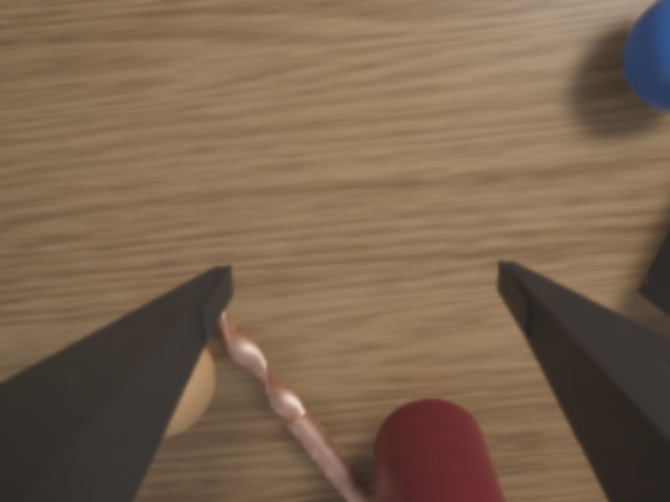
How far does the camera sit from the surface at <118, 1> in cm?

approx. 21.3 cm

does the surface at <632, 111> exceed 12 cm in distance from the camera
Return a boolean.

true

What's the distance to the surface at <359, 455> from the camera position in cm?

approx. 26.7 cm

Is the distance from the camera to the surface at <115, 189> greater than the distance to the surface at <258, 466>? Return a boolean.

false

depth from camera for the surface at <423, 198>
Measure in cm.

approx. 23.0 cm

